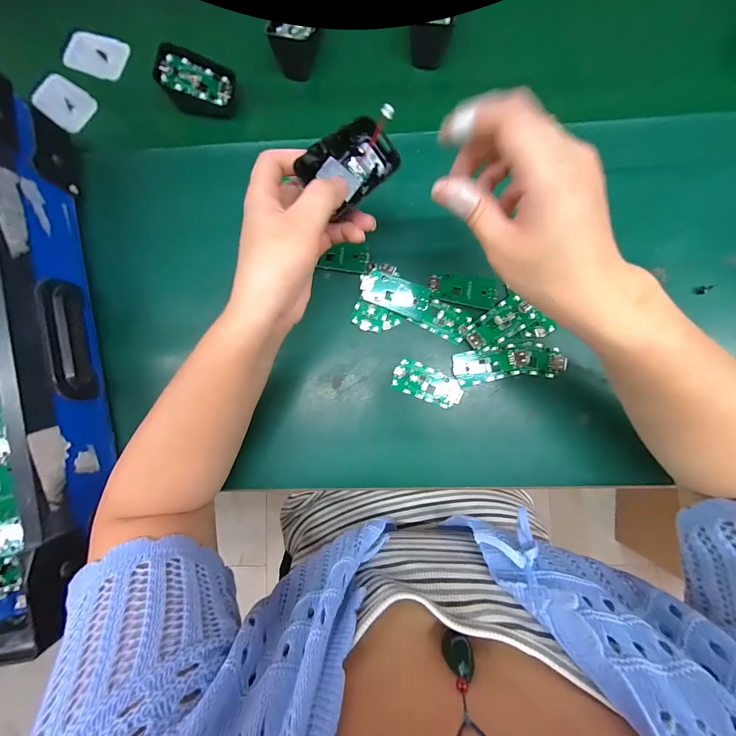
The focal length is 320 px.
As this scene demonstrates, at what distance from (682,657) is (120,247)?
0.52 meters

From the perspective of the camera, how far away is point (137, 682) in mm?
149

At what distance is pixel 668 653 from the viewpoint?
0.16 metres

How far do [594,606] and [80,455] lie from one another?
0.39 metres

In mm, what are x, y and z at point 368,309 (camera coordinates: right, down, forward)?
(1, -56, 303)

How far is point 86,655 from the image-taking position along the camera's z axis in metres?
0.16

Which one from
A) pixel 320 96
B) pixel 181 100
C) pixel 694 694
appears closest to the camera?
pixel 694 694

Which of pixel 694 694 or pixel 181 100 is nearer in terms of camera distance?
pixel 694 694

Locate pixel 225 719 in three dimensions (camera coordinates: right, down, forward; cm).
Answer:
(-6.7, 16.6, 14.9)

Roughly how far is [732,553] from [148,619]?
33.7 cm

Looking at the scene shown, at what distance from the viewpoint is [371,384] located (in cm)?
30.3

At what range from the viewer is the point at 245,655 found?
172 mm

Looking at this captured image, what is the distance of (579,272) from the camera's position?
0.16 meters

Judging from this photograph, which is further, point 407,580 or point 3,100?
point 3,100

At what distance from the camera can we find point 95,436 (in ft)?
0.93

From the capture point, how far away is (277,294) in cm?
18.9

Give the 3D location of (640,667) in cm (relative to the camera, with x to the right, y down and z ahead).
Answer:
(13.5, 14.8, 15.7)

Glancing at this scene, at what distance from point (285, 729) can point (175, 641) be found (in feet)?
0.24

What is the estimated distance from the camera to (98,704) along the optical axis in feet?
0.47

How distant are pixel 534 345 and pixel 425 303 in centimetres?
10.9

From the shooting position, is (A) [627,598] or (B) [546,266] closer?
(B) [546,266]

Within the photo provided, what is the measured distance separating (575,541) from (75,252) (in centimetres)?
132.0

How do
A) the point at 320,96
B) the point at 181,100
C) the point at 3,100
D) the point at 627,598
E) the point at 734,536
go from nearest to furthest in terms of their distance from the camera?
the point at 734,536 → the point at 627,598 → the point at 3,100 → the point at 181,100 → the point at 320,96
